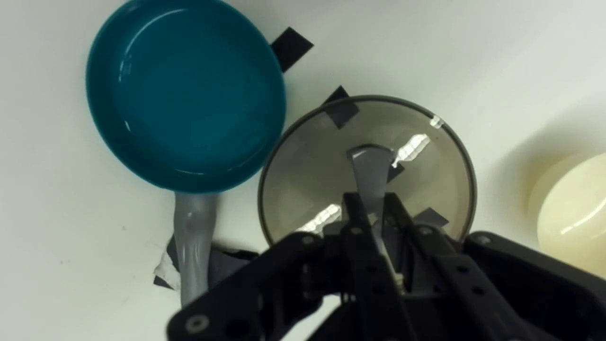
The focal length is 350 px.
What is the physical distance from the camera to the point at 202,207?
0.24 m

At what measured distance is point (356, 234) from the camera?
0.12 metres

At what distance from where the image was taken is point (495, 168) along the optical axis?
234mm

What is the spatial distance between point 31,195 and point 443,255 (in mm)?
276

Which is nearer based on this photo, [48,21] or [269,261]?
[269,261]

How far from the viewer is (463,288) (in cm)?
9.0

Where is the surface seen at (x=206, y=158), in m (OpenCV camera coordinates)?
(-0.065, -0.008, 0.231)

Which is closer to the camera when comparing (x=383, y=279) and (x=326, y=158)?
(x=383, y=279)

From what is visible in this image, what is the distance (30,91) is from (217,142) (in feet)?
0.41

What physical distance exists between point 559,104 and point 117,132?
0.923 feet

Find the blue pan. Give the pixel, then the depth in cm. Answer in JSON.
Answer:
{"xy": [187, 94], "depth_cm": 21.9}

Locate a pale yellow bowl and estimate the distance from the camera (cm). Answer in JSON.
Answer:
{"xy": [575, 223], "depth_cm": 24.6}

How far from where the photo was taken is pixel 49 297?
277 millimetres

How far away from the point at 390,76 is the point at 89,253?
0.827 ft

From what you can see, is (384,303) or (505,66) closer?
(384,303)

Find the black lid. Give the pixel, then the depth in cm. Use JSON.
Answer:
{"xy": [307, 161], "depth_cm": 18.4}

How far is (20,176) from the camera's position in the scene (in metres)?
0.24

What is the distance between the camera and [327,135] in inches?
7.08

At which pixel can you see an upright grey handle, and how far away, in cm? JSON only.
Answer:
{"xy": [371, 166], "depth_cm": 17.2}

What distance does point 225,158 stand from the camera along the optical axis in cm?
23.0

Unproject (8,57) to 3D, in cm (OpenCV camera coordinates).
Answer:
(-18.5, -7.1, 21.7)
